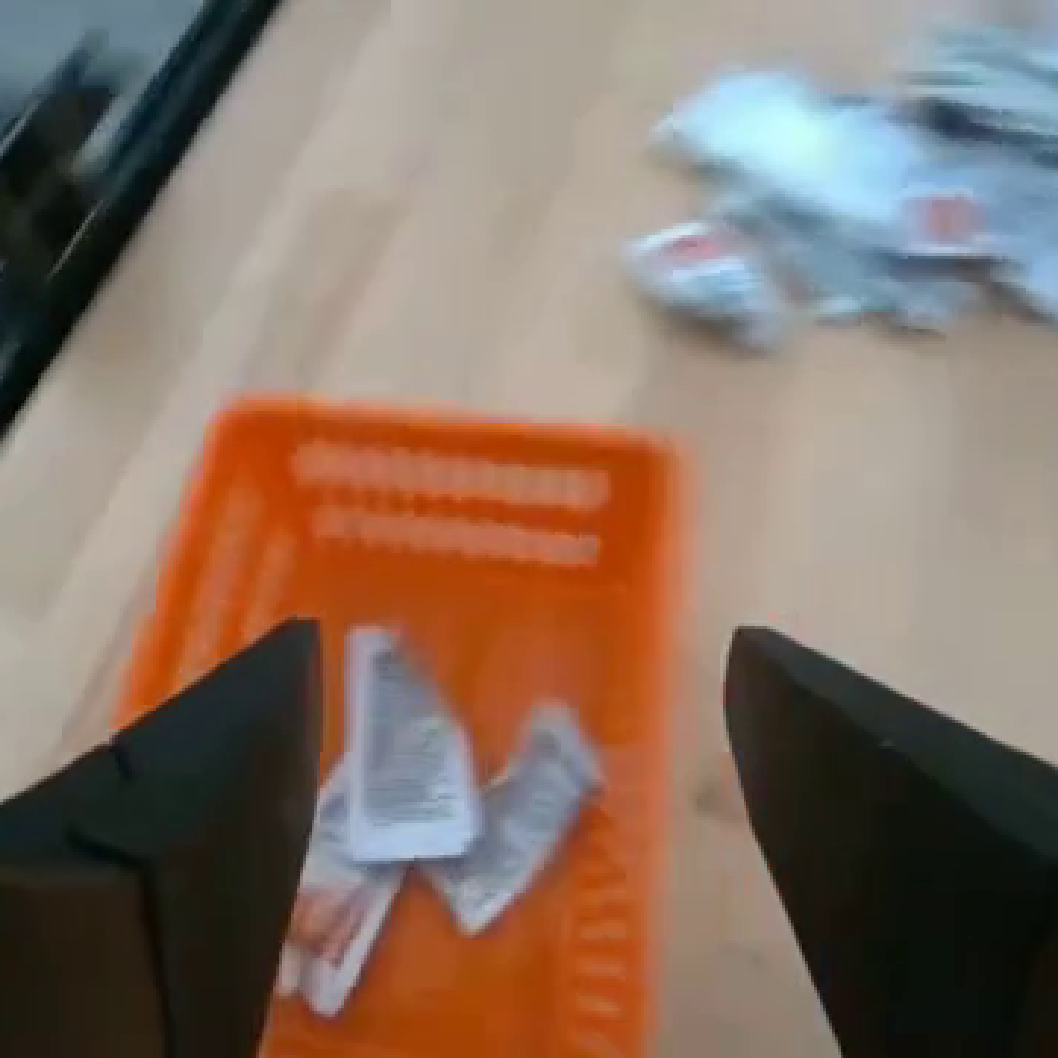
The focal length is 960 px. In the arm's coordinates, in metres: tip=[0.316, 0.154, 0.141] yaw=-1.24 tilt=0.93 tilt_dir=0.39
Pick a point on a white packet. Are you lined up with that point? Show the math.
White packet: pixel (545, 783)
Going straight down, the gripper lands at: (531, 920)
Gap right in the image ≈ 0.004 m
Gap up in the image ≈ 0.030 m
Image right, in the arm's axes = (cos(yaw), sin(yaw)) = (cos(-1.24), sin(-1.24)) = (0.325, -0.946)
Image up, in the arm's axes = (-sin(yaw), cos(yaw)) = (0.946, 0.325)
Move = gap right * image right + gap up * image up = 0.004 * (0.325, -0.946) + 0.030 * (0.946, 0.325) = (0.030, 0.006) m
Target = tip + move = (0.316, 0.154) + (0.030, 0.006) = (0.346, 0.160) m
Length of the move = sqrt(0.030^2 + 0.006^2) = 0.031 m
Lined up (within 0.02 m)? 0.031 >= 0.02, so no
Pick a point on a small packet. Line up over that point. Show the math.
Small packet: pixel (695, 268)
Going straight down, the gripper lands at: (531, 920)
Gap right in the image ≈ 0.061 m
Gap up in the image ≈ 0.189 m
Image right, in the arm's axes = (cos(yaw), sin(yaw)) = (cos(-1.24), sin(-1.24)) = (0.325, -0.946)
Image up, in the arm's axes = (-sin(yaw), cos(yaw)) = (0.946, 0.325)
Move = gap right * image right + gap up * image up = 0.061 * (0.325, -0.946) + 0.189 * (0.946, 0.325) = (0.199, 0.004) m
Target = tip + move = (0.316, 0.154) + (0.199, 0.004) = (0.515, 0.158) m
Length of the move = sqrt(0.199^2 + 0.004^2) = 0.199 m
Already lined up (within 0.02 m)? 0.199 >= 0.02, so no
